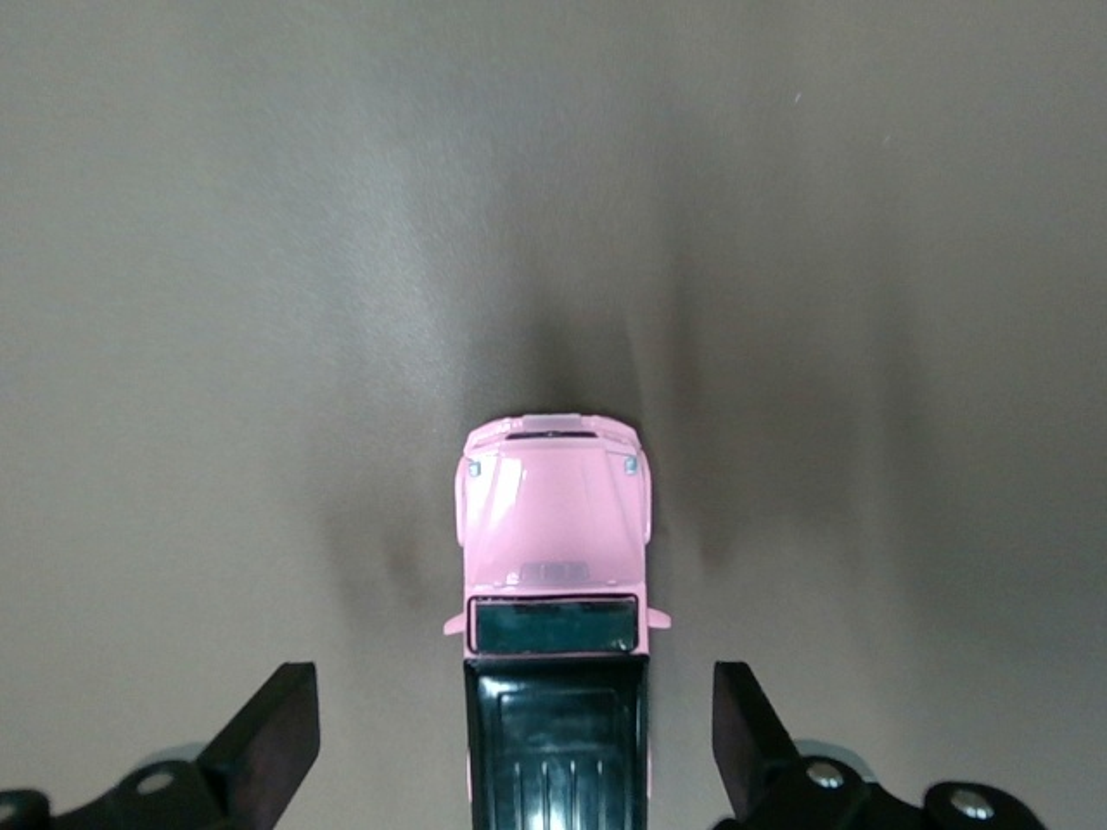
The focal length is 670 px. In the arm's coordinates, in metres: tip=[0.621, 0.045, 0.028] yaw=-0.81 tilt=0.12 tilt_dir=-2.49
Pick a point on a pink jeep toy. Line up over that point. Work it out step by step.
Pink jeep toy: pixel (550, 488)
Going straight down, the gripper lands at: (516, 675)
Offset right in the image ≈ 0.009 m
Offset up in the image ≈ 0.049 m
Image right, in the arm's axes = (cos(yaw), sin(yaw)) = (cos(-0.81), sin(-0.81)) = (0.689, -0.724)
Image up, in the arm's axes = (-sin(yaw), cos(yaw)) = (0.724, 0.689)
Move = offset right × image right + offset up × image up = 0.009 × (0.689, -0.724) + 0.049 × (0.724, 0.689) = (0.042, 0.027) m
Target = tip + move = (0.621, 0.045) + (0.042, 0.027) = (0.663, 0.072) m
Distance to move = √(0.042² + 0.027²) = 0.050 m
Already lined up (within 0.02 m)? 0.050 ≥ 0.02, so no
